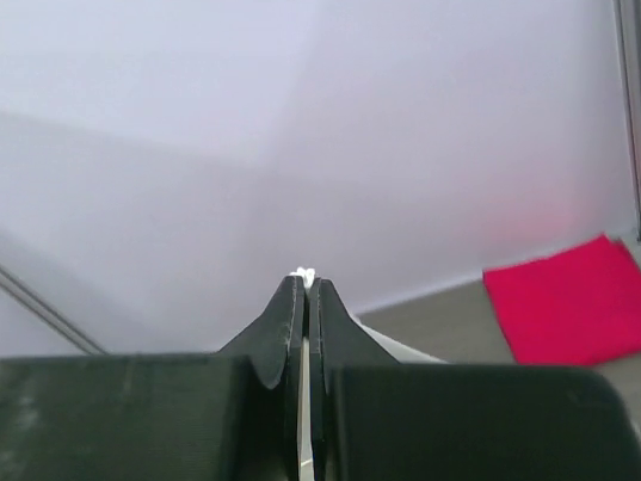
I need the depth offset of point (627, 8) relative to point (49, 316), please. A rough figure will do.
-0.44 metres.
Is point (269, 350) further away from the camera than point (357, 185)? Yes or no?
No.
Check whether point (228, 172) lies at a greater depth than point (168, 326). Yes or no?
No.
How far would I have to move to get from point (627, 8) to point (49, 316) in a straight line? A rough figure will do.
1.19 metres.
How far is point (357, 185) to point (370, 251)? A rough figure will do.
0.15 metres.
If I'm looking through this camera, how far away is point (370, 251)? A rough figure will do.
0.89 metres.
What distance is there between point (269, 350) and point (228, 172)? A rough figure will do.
0.73 metres.
